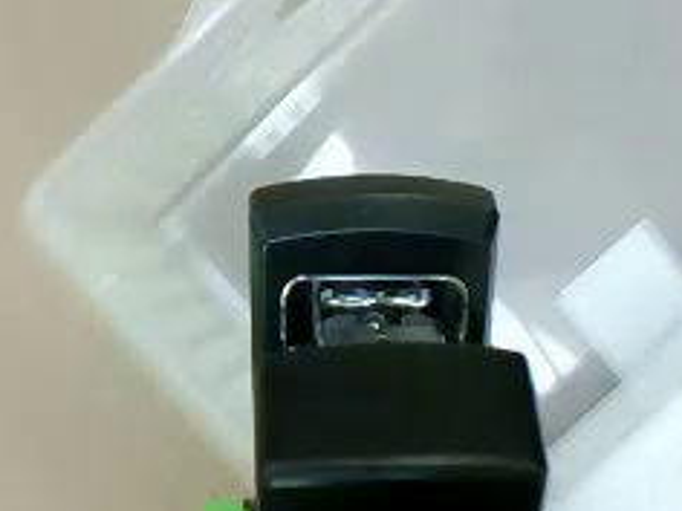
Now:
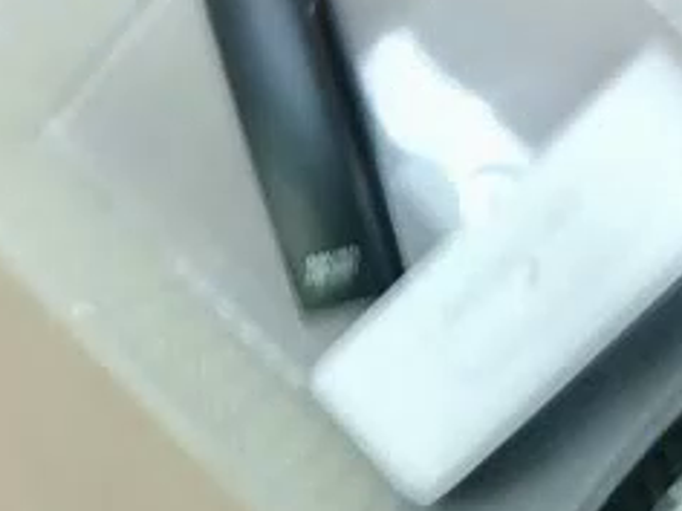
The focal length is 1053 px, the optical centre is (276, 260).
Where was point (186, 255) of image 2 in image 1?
hidden
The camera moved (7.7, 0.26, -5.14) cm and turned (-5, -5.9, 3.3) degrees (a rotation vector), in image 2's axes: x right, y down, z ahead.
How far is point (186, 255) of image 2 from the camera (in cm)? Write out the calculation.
Match in image 1: hidden, so can't triangulate
Estimated depth: about 36.0 cm
